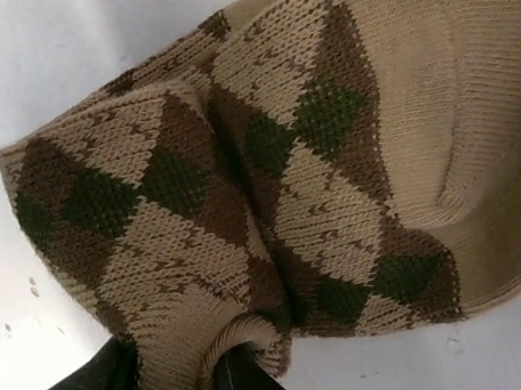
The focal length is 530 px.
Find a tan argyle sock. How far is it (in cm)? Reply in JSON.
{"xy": [363, 153], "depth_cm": 10.1}
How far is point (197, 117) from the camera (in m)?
0.11
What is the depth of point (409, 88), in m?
0.10
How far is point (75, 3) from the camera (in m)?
0.14
